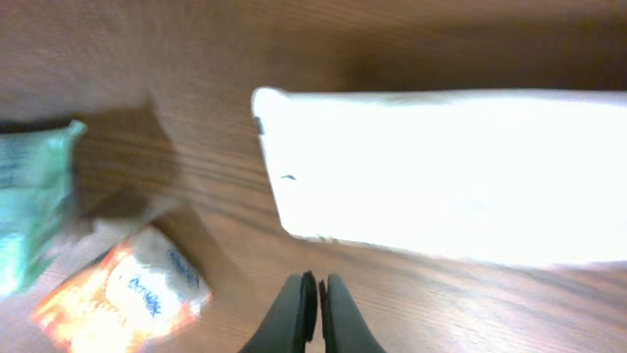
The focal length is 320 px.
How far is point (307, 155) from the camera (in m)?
0.133
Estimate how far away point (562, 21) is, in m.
0.122
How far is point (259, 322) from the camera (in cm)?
18.0
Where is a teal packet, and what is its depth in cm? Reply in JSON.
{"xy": [37, 214], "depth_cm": 12.7}
